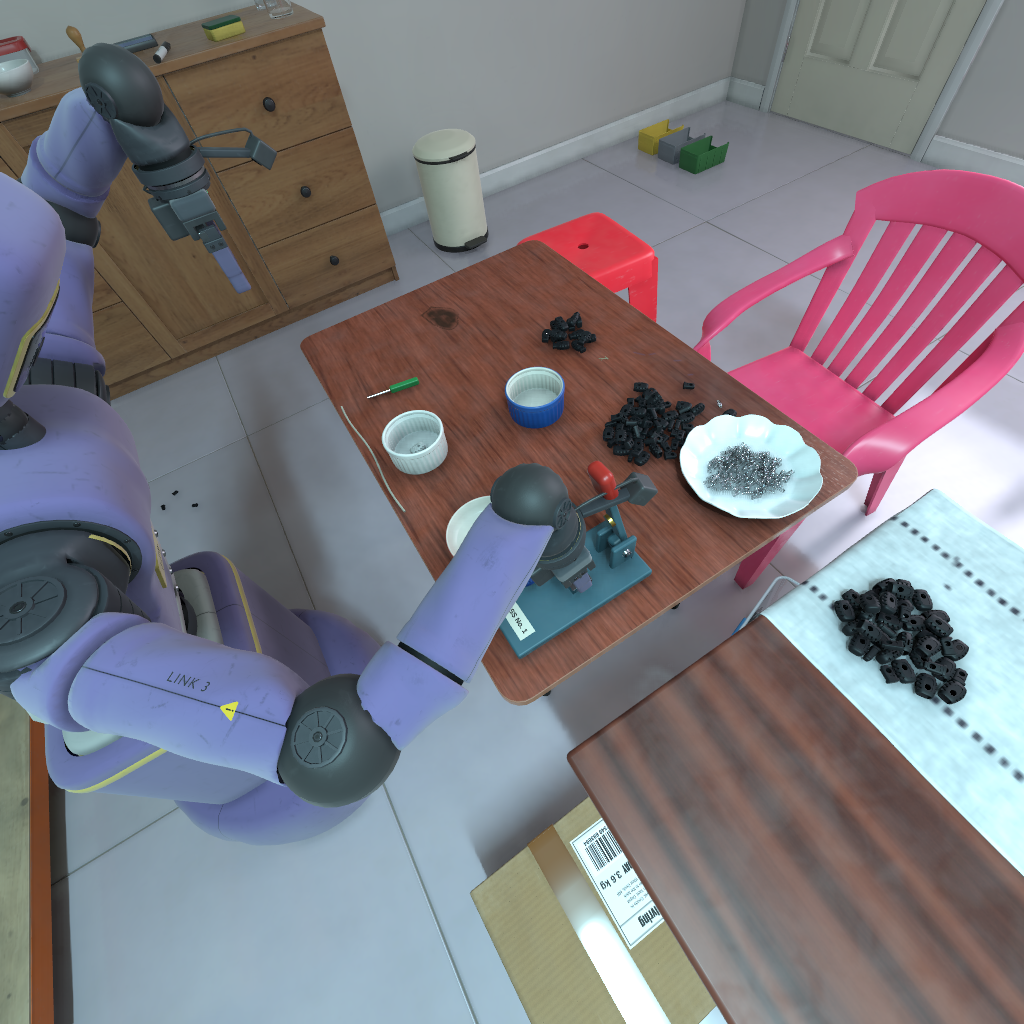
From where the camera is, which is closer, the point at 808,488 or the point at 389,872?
the point at 808,488

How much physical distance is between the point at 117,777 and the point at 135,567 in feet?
1.108

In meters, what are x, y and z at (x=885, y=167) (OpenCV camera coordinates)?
(1.639, -1.512, 2.135)

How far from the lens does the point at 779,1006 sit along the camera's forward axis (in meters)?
0.369

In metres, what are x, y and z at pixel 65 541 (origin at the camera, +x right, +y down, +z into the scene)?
(-0.353, 0.023, 0.384)

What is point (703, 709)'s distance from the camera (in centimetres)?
48.8

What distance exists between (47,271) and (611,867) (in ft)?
2.994

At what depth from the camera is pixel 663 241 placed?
6.574 ft

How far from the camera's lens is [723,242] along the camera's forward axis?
1.951m

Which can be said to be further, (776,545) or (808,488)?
(776,545)

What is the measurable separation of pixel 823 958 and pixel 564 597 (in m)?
0.363

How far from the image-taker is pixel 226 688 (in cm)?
32.0

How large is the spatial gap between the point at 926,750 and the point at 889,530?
9.52 inches

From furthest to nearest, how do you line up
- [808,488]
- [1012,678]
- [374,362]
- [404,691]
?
[374,362] → [808,488] → [1012,678] → [404,691]

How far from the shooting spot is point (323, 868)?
931 millimetres

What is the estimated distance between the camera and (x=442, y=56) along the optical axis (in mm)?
1928

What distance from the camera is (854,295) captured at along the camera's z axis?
1005 millimetres

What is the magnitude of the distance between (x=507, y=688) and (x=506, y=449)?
345 mm

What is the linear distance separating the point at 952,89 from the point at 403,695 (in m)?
3.022

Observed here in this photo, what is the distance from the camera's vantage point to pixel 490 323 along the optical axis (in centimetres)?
90.0

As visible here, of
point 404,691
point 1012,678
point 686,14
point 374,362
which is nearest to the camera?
point 404,691

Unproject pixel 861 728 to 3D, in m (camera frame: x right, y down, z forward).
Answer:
(0.334, 0.207, 0.464)

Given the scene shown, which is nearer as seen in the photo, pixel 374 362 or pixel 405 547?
pixel 374 362
